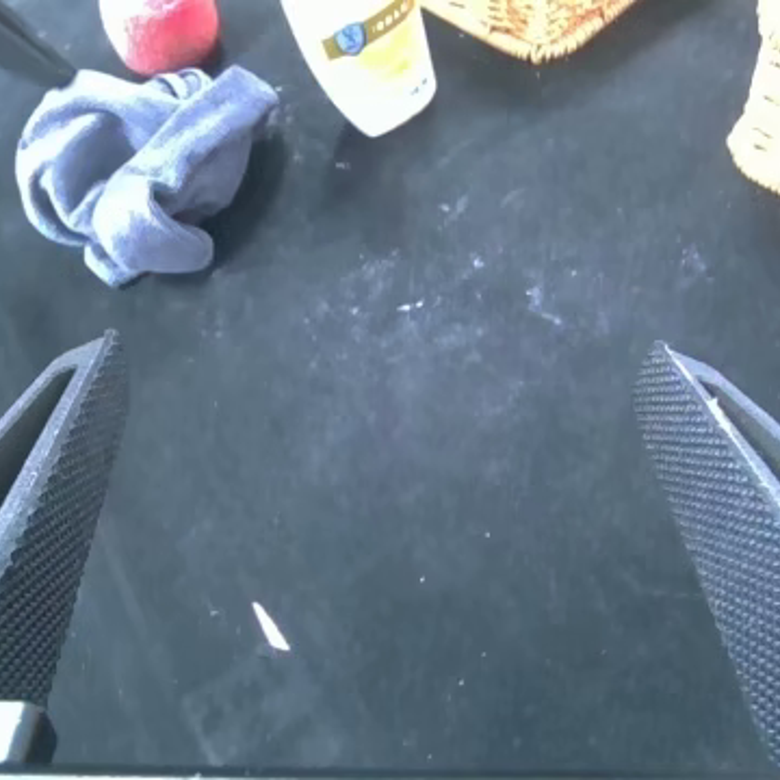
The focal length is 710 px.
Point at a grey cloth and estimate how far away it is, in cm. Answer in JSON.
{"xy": [144, 176], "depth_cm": 33.3}
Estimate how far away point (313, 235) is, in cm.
35.6
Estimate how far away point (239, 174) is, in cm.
37.1
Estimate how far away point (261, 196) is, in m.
0.38
